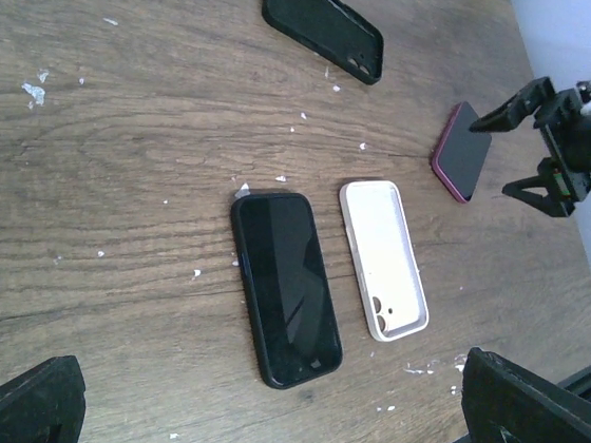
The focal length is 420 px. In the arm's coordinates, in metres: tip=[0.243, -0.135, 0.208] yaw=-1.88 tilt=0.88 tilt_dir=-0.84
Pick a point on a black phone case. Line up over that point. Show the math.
Black phone case: at (298, 7)
Where the gripper would land: (108, 364)
Gap right in the picture ≈ 0.148 m
Gap up in the picture ≈ 0.343 m
Picture right, in the arm's axes = (cos(yaw), sin(yaw)) = (cos(-1.88), sin(-1.88)) = (-0.304, -0.953)
Picture up, in the arm's axes = (-sin(yaw), cos(yaw)) = (0.953, -0.304)
Move = gap right · picture right + gap up · picture up = 0.148 · (-0.304, -0.953) + 0.343 · (0.953, -0.304) = (0.282, -0.245) m
Goal = tip + move = (0.243, -0.135) + (0.282, -0.245) = (0.525, -0.380) m
Distance to move = √(0.282² + (-0.245)²) = 0.374 m
Lined up to begin with (within 0.02 m)? 0.374 ≥ 0.02, so no
